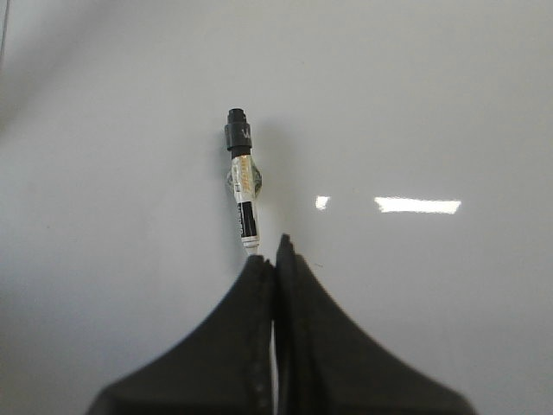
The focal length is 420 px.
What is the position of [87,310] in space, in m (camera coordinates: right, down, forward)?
(-0.165, 0.107, 0.372)

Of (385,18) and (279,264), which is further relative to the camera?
(385,18)

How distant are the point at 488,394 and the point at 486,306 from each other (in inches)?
2.77

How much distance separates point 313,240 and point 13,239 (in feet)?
0.870

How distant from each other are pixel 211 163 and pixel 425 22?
0.238 meters

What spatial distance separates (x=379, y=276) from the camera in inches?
14.32

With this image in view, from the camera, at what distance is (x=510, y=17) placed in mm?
395

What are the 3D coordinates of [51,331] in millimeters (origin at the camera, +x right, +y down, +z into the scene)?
(-197, 125, 373)

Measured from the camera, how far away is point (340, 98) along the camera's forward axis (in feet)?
1.273

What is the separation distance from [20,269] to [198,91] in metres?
0.223

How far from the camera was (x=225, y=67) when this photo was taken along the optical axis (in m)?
0.395

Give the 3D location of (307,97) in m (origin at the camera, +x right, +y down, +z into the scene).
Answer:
(0.027, -0.084, 0.389)

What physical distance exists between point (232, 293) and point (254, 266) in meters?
0.017

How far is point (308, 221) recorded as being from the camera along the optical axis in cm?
37.2

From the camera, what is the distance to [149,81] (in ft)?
1.296

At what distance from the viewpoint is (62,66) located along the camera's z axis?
1.313 feet

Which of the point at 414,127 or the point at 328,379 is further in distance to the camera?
the point at 414,127

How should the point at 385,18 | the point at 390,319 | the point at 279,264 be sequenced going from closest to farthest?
the point at 279,264 < the point at 390,319 < the point at 385,18

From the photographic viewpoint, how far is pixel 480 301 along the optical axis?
0.358 metres

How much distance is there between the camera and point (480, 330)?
1.164 feet

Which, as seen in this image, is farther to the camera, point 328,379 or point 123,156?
point 123,156

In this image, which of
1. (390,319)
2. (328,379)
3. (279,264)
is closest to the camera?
(328,379)

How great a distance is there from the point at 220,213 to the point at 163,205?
0.051 m
